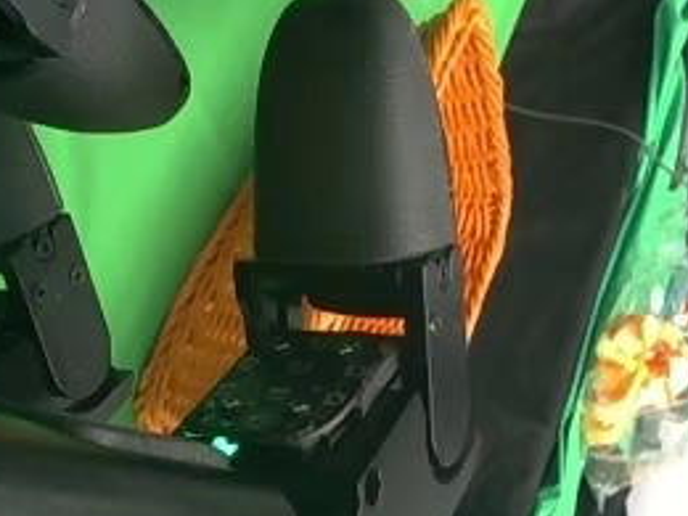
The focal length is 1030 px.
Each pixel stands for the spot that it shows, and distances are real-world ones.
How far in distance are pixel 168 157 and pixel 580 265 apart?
0.700m

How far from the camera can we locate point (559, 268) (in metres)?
1.050

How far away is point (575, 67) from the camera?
1176mm

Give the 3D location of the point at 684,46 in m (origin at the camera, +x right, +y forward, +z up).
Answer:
(0.388, 1.185, 0.242)

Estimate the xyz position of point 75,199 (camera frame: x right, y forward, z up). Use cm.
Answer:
(-9.8, 37.3, 2.1)

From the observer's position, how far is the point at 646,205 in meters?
1.128

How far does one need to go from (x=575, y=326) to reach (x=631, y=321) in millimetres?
77

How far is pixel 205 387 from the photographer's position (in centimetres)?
41.8

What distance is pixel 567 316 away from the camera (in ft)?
3.366

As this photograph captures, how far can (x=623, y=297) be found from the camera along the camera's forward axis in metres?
1.082

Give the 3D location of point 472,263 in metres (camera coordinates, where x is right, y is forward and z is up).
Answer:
(0.075, 0.610, -0.003)

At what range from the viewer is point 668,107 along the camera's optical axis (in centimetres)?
117.3

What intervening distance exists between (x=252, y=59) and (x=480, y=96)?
5.40 inches

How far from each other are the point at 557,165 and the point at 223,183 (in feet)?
2.319

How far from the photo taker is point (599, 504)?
44.31 inches

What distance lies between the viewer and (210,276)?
1.489ft
